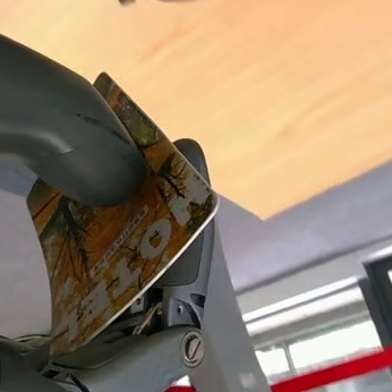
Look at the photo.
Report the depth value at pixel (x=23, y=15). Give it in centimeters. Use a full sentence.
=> Relative to the camera, pixel (x=23, y=15) sits at a depth of 26.5 cm.
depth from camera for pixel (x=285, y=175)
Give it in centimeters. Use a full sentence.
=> Pixel (x=285, y=175) has a depth from the camera of 49.3 cm.
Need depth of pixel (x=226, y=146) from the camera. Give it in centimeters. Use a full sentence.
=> The camera sees pixel (x=226, y=146) at a depth of 42.9 cm.
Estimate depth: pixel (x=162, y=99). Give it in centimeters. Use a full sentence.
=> In camera coordinates, pixel (x=162, y=99) has a depth of 35.9 cm.
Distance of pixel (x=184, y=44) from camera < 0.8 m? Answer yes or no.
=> Yes.
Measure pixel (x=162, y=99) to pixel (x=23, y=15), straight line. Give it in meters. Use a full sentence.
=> In the real scene, pixel (x=162, y=99) and pixel (x=23, y=15) are separated by 0.120 m, point to point.
